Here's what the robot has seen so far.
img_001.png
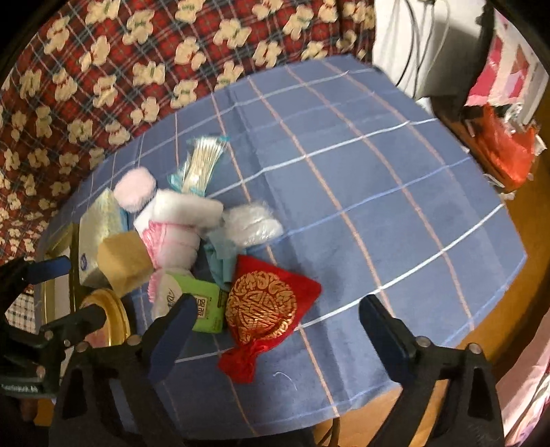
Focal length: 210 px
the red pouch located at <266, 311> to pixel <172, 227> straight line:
13 centimeters
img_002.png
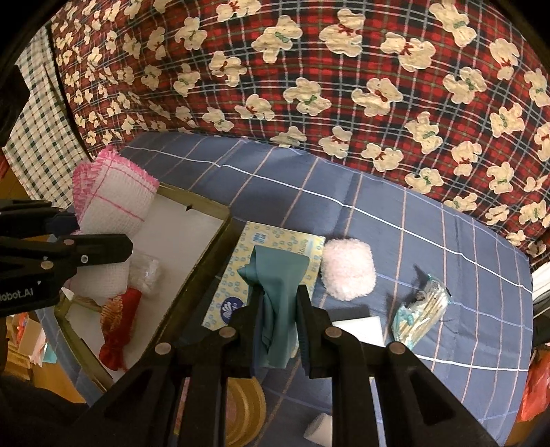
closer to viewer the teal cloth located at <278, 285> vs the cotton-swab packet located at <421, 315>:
the teal cloth
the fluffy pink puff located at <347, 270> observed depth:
22 centimeters
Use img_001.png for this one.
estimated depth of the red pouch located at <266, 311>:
17 centimeters
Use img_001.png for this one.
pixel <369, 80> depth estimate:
31 centimeters
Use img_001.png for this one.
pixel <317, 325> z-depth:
19 centimeters
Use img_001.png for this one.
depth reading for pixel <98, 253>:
18 centimeters
